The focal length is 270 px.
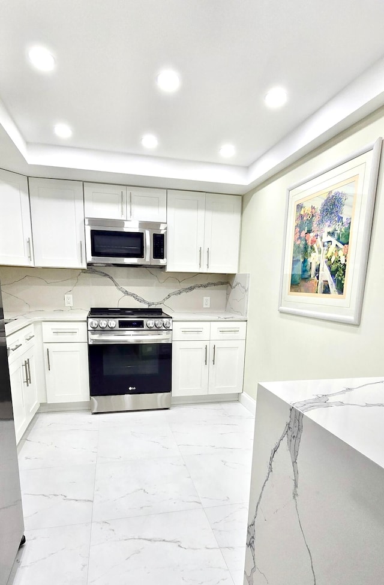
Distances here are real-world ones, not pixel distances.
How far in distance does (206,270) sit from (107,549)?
7.61 ft

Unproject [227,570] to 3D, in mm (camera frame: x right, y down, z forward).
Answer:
(161, 1273, 1237)

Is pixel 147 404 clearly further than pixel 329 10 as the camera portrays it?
Yes

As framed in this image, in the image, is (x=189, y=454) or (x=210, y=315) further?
(x=210, y=315)

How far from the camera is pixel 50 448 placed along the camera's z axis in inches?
82.2

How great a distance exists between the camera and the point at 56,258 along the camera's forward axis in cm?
267

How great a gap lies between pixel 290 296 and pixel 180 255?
1.27 m

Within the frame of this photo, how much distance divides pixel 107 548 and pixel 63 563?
0.19 m

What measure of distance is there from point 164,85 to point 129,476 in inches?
95.7

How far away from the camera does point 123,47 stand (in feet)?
4.23

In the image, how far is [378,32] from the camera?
1.18m

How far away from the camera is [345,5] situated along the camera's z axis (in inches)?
41.7

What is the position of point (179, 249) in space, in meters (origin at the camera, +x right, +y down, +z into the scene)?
(-0.14, -0.46, 2.89)

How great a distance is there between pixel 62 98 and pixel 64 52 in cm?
38

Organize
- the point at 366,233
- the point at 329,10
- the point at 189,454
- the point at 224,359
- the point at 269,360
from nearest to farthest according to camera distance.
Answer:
the point at 329,10, the point at 366,233, the point at 189,454, the point at 269,360, the point at 224,359

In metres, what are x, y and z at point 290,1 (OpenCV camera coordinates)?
(0.38, -1.13, 1.05)

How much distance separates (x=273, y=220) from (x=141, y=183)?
1.32 meters

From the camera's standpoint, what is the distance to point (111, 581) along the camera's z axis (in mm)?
1173

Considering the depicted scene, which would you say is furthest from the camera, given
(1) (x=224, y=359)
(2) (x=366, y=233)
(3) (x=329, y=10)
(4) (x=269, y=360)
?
(1) (x=224, y=359)

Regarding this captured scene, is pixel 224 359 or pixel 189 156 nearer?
pixel 189 156

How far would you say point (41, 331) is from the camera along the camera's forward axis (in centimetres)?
252

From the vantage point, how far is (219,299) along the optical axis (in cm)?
340

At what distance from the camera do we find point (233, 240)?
3.02 meters
